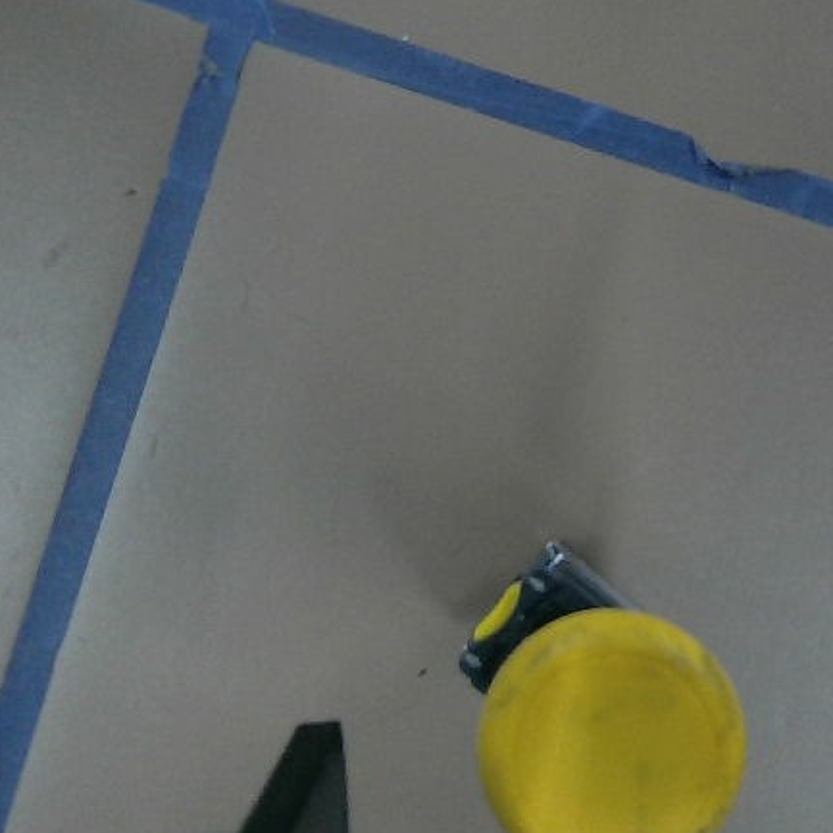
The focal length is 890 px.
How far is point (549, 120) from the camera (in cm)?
20.1
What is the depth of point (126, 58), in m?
0.199
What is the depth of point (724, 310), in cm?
20.2
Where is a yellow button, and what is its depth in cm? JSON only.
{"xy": [612, 737], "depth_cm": 12.1}
